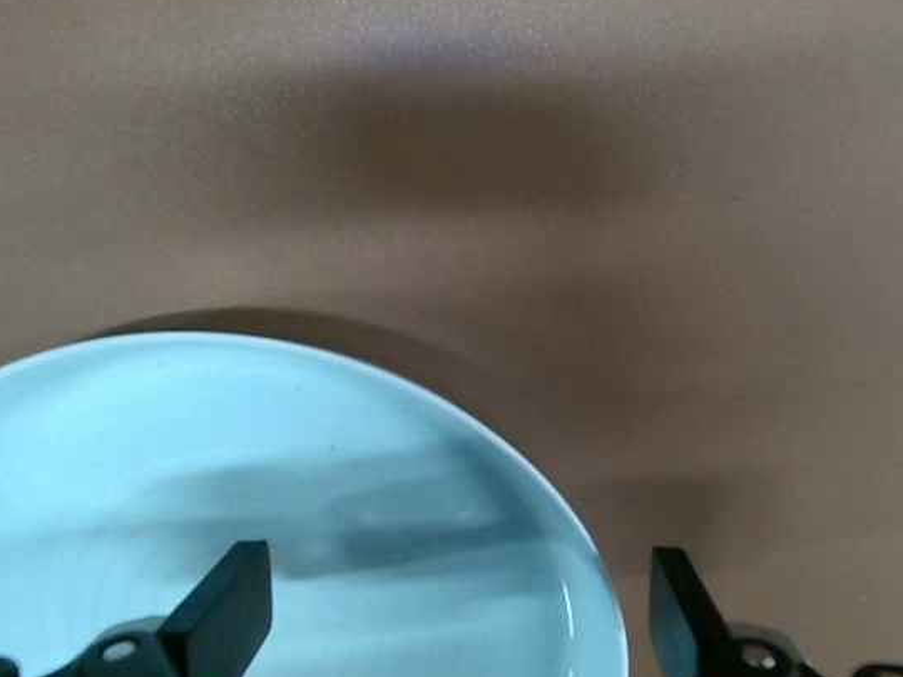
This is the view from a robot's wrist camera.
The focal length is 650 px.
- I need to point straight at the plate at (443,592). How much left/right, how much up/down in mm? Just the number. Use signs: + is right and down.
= [-6, 9]
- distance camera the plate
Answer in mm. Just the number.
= 166
